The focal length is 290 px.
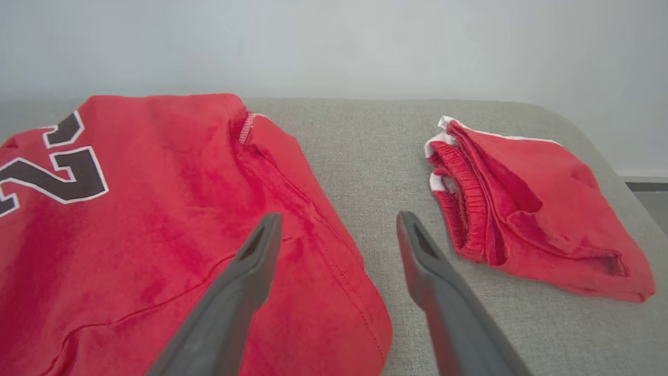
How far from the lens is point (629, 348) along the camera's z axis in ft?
0.582

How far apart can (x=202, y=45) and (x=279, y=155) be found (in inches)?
13.41

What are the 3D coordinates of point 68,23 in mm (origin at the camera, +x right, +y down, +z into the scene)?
(-395, -245, 449)

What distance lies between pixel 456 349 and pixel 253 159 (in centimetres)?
22.5

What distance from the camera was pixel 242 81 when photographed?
520 millimetres

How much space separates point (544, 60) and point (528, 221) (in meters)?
0.446

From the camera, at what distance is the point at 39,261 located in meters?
0.191

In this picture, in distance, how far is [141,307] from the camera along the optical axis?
0.595ft

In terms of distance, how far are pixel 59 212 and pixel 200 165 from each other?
10.2 cm

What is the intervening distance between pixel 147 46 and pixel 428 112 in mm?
445

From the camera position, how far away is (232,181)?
0.239 meters

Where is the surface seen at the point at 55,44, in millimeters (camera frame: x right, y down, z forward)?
(-437, -225, 471)

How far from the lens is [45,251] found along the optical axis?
19.6cm

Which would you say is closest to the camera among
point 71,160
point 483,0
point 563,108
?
point 71,160

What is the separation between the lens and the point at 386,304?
193 mm

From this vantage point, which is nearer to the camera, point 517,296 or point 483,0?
point 517,296

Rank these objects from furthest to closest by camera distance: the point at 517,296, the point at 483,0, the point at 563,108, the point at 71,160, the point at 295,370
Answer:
the point at 563,108, the point at 483,0, the point at 71,160, the point at 517,296, the point at 295,370

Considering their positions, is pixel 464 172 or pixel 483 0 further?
pixel 483 0

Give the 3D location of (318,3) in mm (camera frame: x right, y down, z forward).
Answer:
(-22, -264, 435)

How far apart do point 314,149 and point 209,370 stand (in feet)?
0.837

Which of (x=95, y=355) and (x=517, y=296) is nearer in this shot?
(x=95, y=355)

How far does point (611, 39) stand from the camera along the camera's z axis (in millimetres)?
456

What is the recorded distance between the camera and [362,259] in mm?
214
